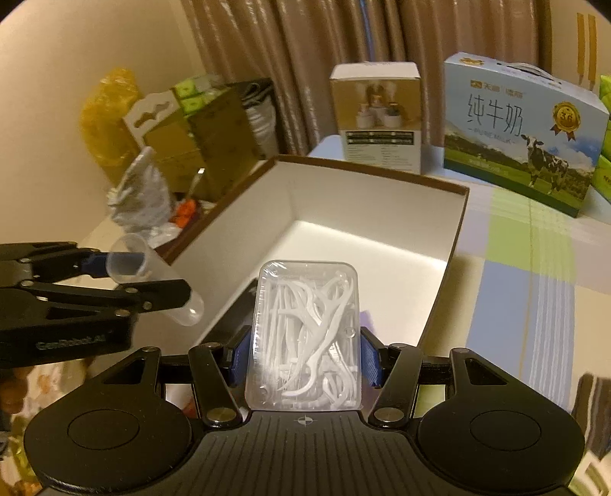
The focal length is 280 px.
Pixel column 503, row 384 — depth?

Approx. 2.4 in.

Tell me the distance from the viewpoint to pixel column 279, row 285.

Approx. 5.6 in.

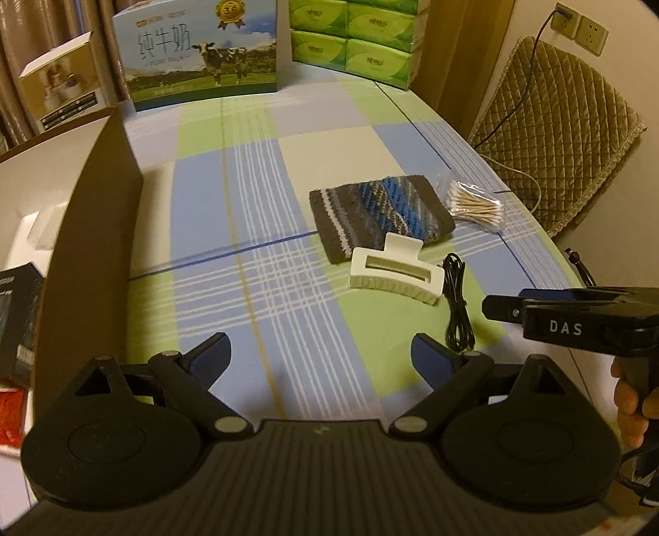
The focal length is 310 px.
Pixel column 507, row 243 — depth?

Approx. 12.9 in.

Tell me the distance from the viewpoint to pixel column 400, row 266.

Approx. 10.7 in.

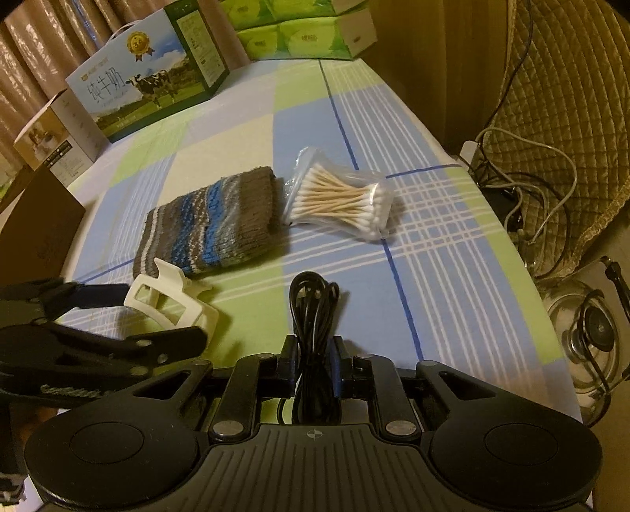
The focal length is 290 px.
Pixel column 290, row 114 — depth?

Approx. 12.9 in.

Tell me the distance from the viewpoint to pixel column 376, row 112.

Approx. 11.4 in.

